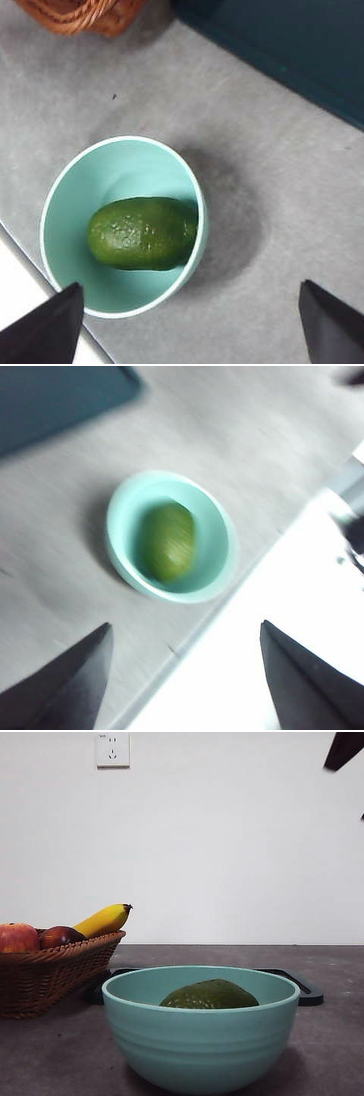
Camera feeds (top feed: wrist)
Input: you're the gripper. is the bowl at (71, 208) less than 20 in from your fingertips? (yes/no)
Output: yes
